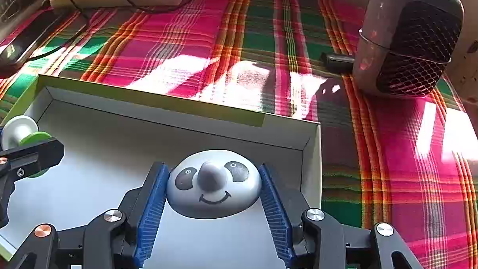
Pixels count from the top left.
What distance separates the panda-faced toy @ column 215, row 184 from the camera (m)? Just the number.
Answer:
0.10
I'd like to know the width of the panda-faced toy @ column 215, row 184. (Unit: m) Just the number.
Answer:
0.04
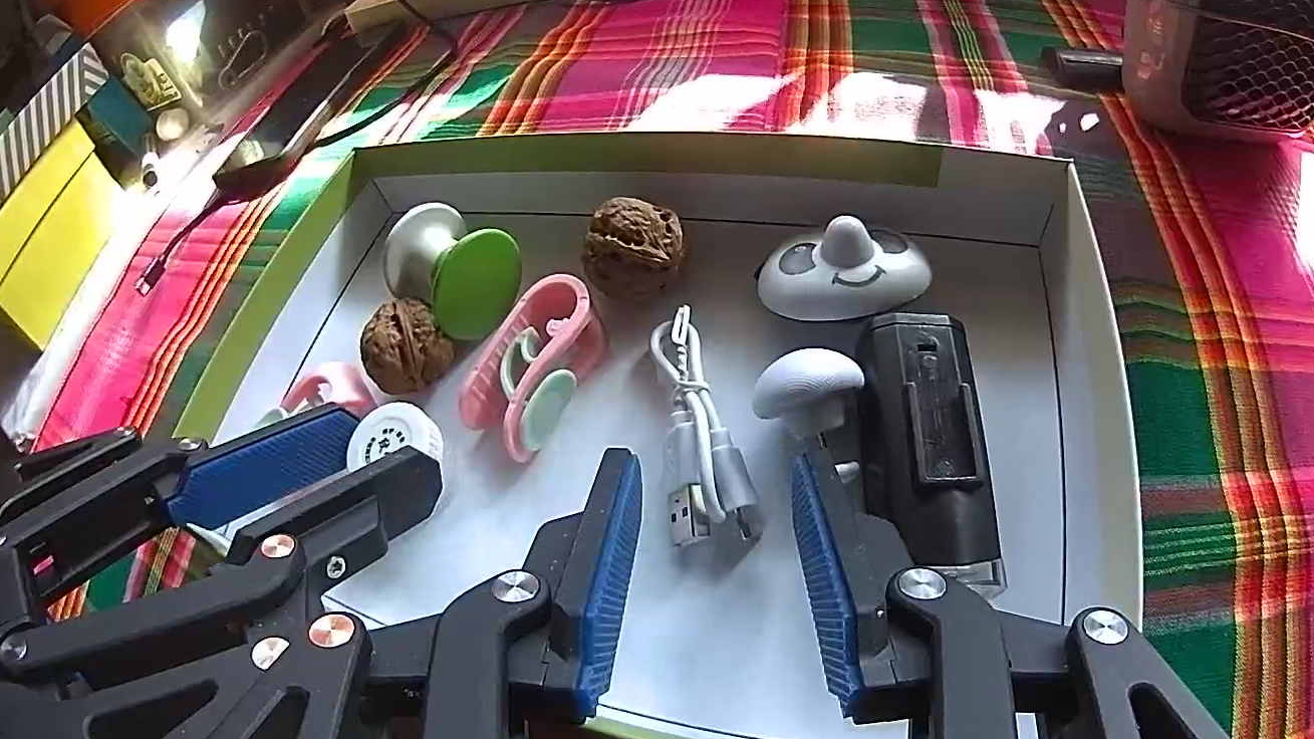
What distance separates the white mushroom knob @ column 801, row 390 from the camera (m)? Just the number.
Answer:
0.13
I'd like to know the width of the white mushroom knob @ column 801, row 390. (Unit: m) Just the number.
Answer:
0.02
